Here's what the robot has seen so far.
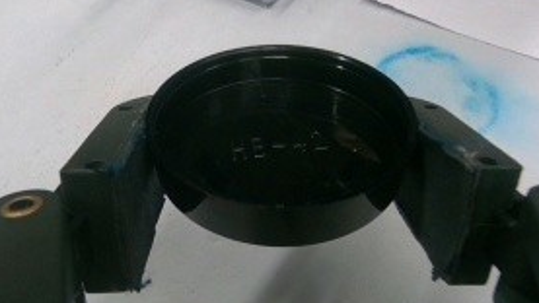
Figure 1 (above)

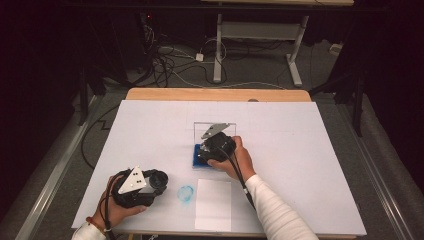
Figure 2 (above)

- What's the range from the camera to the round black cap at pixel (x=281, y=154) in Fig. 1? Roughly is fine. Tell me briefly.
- Somewhere near 10 cm.
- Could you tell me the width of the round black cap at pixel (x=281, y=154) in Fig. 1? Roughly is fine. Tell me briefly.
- 6 cm, roughly.
